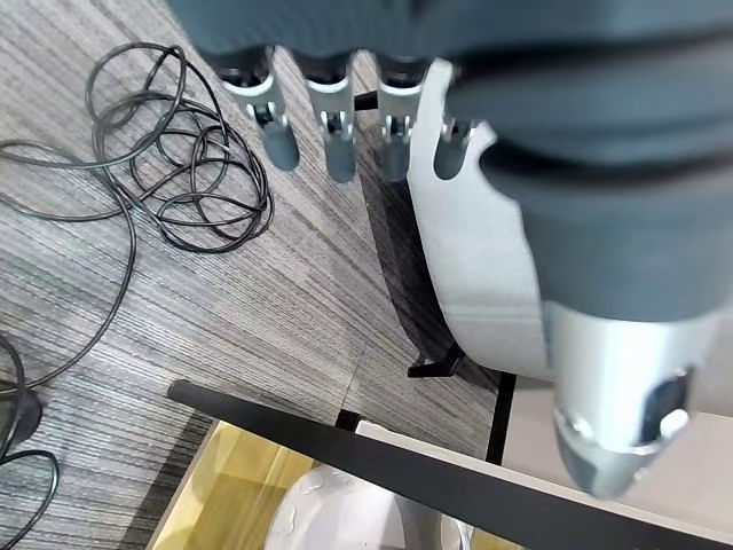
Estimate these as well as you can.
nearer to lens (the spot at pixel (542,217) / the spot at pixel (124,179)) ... spot at pixel (542,217)
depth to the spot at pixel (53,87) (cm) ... 39
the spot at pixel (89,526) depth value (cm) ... 40
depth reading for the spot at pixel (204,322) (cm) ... 50
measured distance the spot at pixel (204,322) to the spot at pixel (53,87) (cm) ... 31
